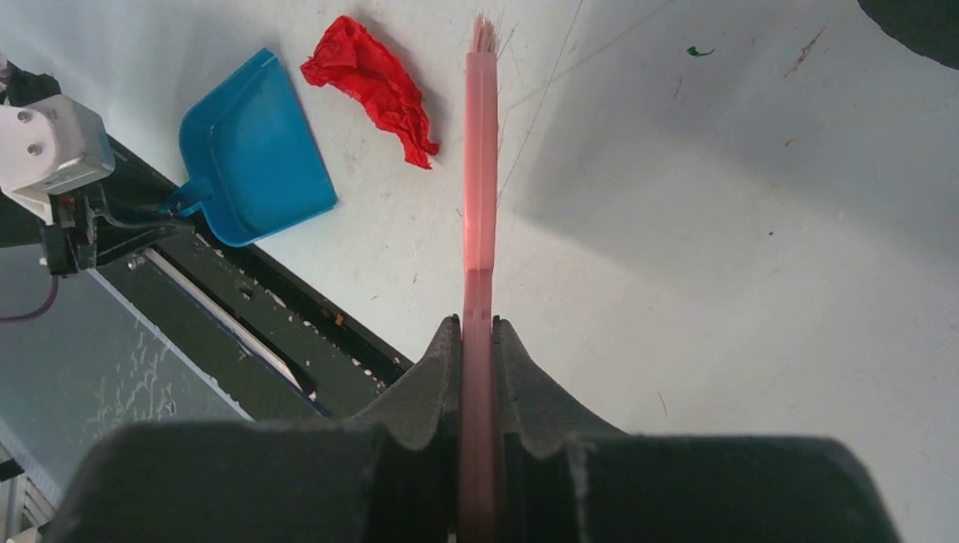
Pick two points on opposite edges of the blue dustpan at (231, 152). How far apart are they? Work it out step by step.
True size ≈ 12.0 cm
Edges: (207, 96), (266, 234)
Size in the image = √((266 − 207)² + (234 − 96)²) = 150 px
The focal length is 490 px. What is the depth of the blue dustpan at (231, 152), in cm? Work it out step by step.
Depth = focal length × true size ÷ size in the image = 490 × 12.0 ÷ 150 = 39.2 cm
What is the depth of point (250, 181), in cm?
39.3
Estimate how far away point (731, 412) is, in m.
0.27
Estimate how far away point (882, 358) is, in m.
0.23
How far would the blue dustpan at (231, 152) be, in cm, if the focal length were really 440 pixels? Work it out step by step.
Depth = focal length × true size ÷ size in the image = 440 × 12.0 ÷ 150 = 35.2 cm
